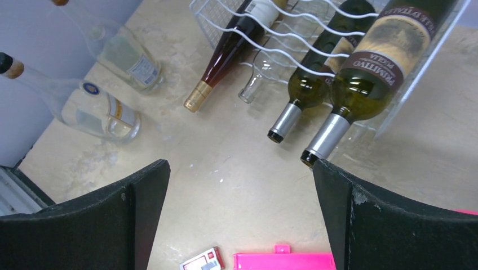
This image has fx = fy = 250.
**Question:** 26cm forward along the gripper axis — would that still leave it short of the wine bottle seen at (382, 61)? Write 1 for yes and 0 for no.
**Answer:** 0

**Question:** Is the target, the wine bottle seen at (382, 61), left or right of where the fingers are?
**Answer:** Right, as far as I can tell.

